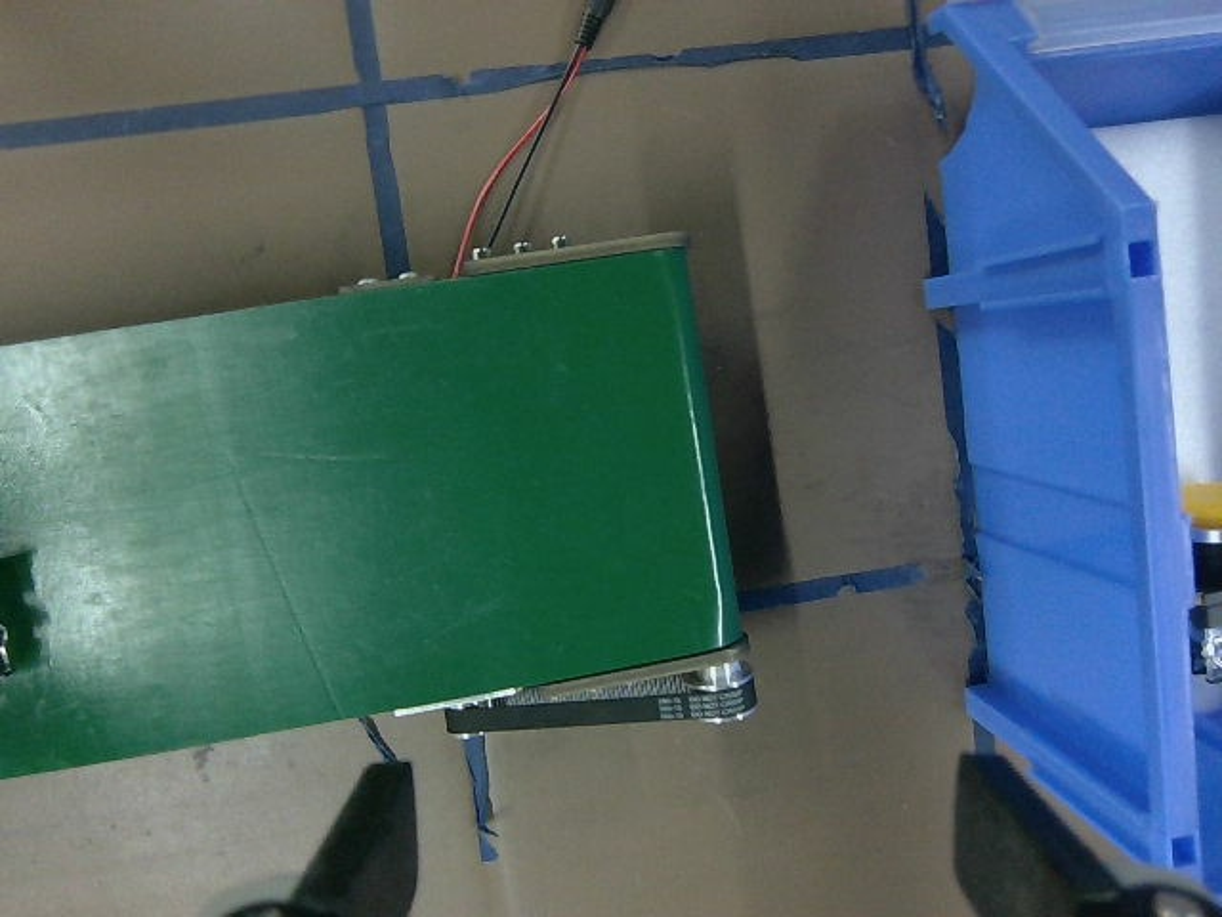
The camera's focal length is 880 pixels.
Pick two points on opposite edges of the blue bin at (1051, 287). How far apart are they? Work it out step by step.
Actual span ≈ 28.8 cm
Edge pixels: (1074, 42), (1074, 807)
Span in pixels = 807 − 42 = 765 px
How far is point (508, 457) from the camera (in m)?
0.32
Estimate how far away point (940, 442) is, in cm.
40.0
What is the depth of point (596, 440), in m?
0.32
